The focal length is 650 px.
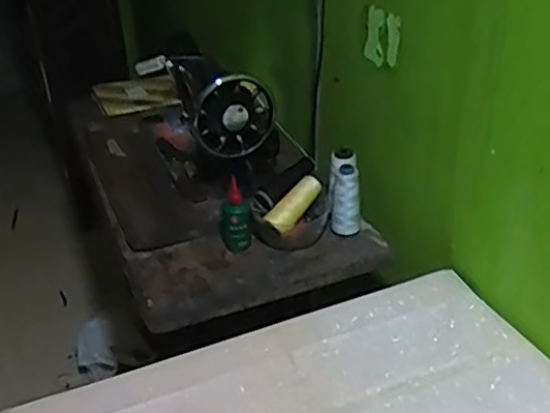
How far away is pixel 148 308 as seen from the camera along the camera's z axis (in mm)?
915

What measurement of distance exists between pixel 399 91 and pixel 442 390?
465mm

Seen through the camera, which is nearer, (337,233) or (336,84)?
(337,233)

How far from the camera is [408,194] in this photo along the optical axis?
100.7 cm

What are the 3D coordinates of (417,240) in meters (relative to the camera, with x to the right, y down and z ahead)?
(0.216, 0.052, 0.992)

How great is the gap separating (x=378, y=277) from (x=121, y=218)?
497 mm

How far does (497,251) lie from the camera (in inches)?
33.40

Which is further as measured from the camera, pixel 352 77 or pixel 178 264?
pixel 352 77

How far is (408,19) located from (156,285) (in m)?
0.540

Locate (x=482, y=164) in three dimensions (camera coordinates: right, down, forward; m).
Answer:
(0.269, -0.055, 0.846)

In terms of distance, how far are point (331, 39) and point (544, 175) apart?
1.760 feet

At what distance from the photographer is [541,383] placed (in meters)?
0.757

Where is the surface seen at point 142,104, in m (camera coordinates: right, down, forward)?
(-0.324, -0.249, 1.581)

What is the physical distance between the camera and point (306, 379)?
0.776 meters

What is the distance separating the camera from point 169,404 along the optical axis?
2.461 ft

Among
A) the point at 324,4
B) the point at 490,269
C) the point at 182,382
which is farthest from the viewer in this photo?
the point at 324,4

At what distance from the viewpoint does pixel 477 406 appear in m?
0.728

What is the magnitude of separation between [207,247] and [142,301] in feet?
0.452

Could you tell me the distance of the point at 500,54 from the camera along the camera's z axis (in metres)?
0.767

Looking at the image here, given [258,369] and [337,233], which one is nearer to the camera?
[258,369]

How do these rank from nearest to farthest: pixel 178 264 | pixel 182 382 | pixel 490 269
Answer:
1. pixel 182 382
2. pixel 490 269
3. pixel 178 264

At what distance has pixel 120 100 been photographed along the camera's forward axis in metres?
1.563

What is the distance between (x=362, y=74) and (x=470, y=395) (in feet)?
1.917
